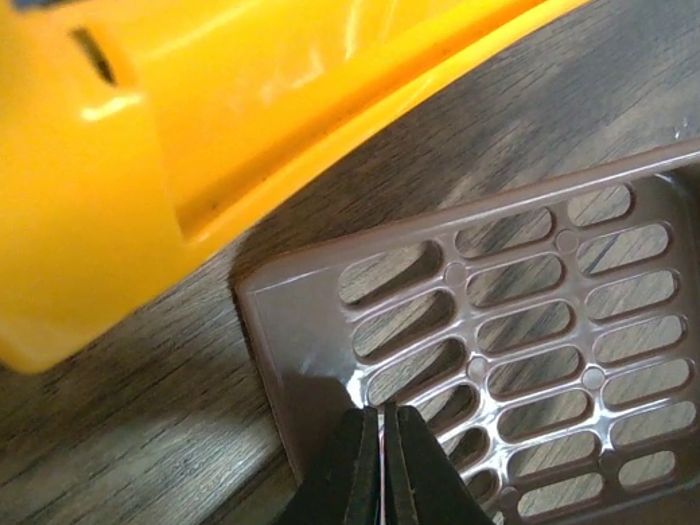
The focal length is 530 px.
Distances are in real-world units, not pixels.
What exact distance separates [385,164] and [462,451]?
62mm

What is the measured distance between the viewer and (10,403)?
70 millimetres

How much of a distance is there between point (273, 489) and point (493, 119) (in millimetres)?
91

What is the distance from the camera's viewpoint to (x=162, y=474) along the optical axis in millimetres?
81

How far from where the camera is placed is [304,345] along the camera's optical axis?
90 mm

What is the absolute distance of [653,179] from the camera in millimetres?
97

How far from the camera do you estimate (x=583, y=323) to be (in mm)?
104

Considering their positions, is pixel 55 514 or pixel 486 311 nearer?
pixel 55 514

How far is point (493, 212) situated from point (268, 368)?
4.7 cm

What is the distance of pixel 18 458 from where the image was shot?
7.1 cm

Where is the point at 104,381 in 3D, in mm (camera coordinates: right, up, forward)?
(-34, -17, 76)

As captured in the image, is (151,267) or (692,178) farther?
(692,178)

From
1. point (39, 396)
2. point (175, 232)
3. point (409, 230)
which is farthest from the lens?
point (409, 230)

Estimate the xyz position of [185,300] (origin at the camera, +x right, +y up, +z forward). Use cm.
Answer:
(-2.5, -0.6, 8.2)

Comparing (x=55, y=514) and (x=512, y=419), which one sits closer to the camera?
(x=55, y=514)

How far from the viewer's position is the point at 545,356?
11.7 cm

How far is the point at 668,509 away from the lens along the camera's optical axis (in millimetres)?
105

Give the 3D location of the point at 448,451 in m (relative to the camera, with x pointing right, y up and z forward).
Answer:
(0.021, -0.039, 0.110)

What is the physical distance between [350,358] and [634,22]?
0.470 ft

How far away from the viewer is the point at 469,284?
106 millimetres

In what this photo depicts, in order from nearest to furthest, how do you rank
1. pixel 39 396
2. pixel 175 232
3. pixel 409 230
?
pixel 175 232 → pixel 39 396 → pixel 409 230

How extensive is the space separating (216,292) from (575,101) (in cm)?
11.1

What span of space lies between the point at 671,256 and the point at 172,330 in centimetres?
9.4
